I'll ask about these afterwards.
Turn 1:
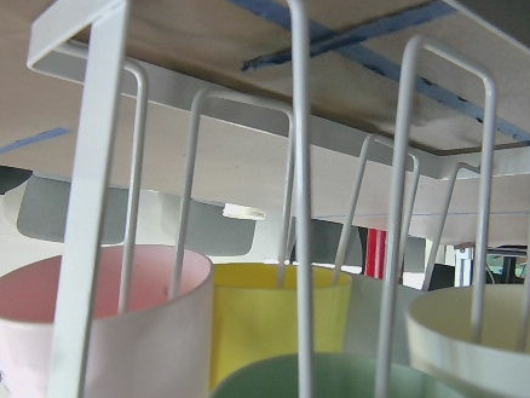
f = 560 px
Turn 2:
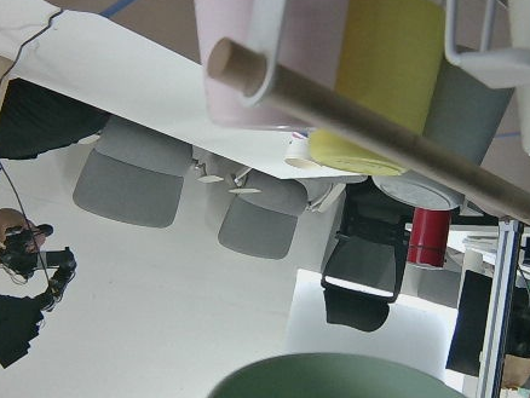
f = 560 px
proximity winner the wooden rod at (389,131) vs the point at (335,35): wooden rod at (389,131)
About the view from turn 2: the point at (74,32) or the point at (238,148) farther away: point at (238,148)
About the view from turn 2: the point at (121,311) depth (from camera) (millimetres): 2459
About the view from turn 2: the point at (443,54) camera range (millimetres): 303
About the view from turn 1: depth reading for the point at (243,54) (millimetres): 196
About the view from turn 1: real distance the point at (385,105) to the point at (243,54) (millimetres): 73
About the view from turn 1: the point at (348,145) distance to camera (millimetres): 278
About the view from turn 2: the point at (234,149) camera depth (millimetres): 1358
